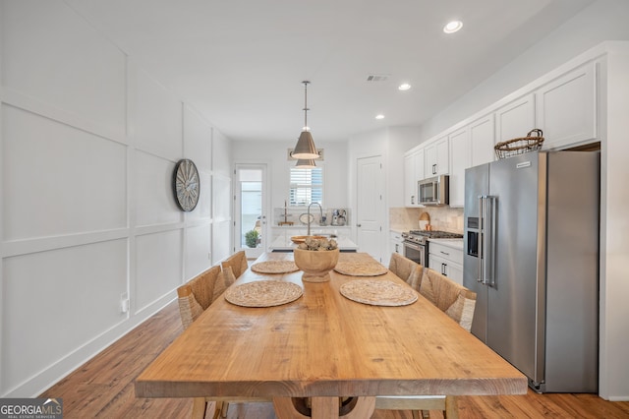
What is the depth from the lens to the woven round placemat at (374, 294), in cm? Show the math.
Opposite edges: (339, 291), (417, 294)
True size parallel to the image plane ≈ 38.8 cm
Apparent size = √((417 − 339)² + (294 − 291)²) = 78 px
Focal length ≈ 290 px
Depth = focal length × true size / apparent size = 290 × 38.8 / 78 = 144.3 cm
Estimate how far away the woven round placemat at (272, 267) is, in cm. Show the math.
Opposite edges: (250, 267), (297, 266)
True size parallel to the image plane ≈ 33.5 cm
Apparent size = √((297 − 250)² + (267 − 266)²) = 47 px
Depth = focal length × true size / apparent size = 290 × 33.5 / 47 = 206.7 cm
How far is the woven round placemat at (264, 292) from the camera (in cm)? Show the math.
Opposite edges: (224, 293), (303, 293)
True size parallel to the image plane ≈ 38.7 cm
Apparent size = 303 − 224 = 79 px
Depth = focal length × true size / apparent size = 290 × 38.7 / 79 = 142.1 cm
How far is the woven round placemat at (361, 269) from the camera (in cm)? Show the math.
Opposite edges: (334, 270), (388, 269)
True size parallel to the image plane ≈ 37.4 cm
Apparent size = √((388 − 334)² + (270 − 269)²) = 54 px
Depth = focal length × true size / apparent size = 290 × 37.4 / 54 = 200.9 cm
